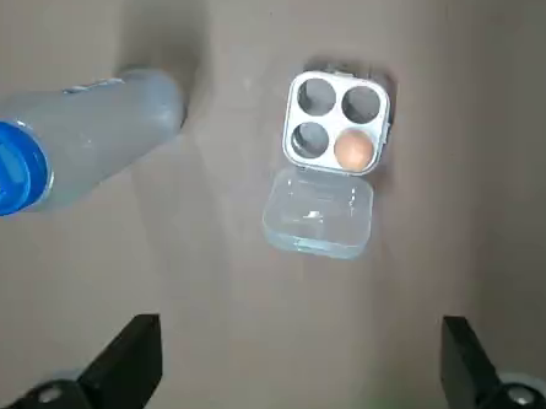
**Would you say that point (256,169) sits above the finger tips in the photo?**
yes

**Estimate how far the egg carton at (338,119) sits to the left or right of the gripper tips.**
1.1 cm right

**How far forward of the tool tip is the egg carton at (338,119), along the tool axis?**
35.5 cm

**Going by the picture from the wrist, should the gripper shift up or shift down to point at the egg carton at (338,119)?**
up

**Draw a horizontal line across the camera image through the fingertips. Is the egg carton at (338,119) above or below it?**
above

